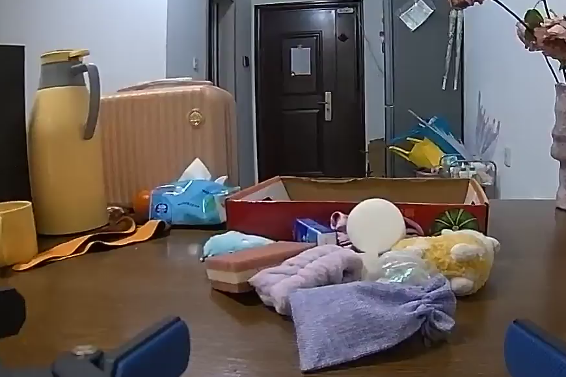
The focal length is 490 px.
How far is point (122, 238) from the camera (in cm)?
68.1
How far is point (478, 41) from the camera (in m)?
2.709
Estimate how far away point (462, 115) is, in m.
3.295
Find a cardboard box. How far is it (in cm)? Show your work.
Position in the image: (267, 209)
Endpoints: (226, 208), (488, 208)
Apparent size = 488 - 226 = 262 px
Physical size: about 32.1 cm
Depth = focal length * physical size / apparent size = 490 * 32.1 / 262 = 60.0 cm
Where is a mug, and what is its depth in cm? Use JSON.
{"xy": [6, 230], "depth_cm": 52.4}
